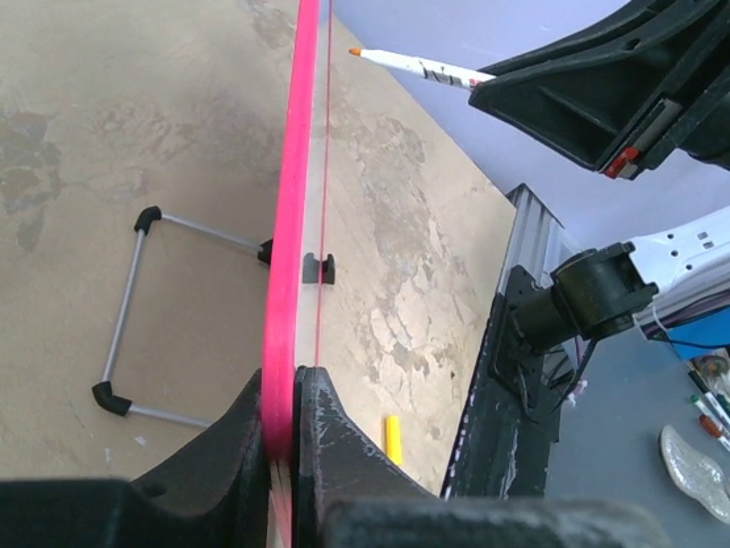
Question: Checking: how far is pixel (500, 352) from my camera right now? Answer in a sentence.
Answer: The estimated depth of pixel (500, 352) from the camera is 63.0 cm.

Question: Estimate the true distance between pixel (500, 352) and pixel (34, 132). Answer in a sentence.
Answer: The 3D distance between pixel (500, 352) and pixel (34, 132) comes to 49.1 cm.

Question: Is it pixel (718, 249) or pixel (588, 94) that's farther from the camera? Answer in a sentence.
Answer: Of pixel (718, 249) and pixel (588, 94), the camera is farther from pixel (718, 249).

Question: Which has the lower depth value, pixel (225, 158) or pixel (329, 409)? Answer in a sentence.
Answer: Weighing pixel (225, 158) against pixel (329, 409) for camera distance, the nearer is pixel (329, 409).

Question: What's the camera depth reading for pixel (34, 132)? Answer in a sentence.
Answer: The range from the camera to pixel (34, 132) is 38.9 cm.

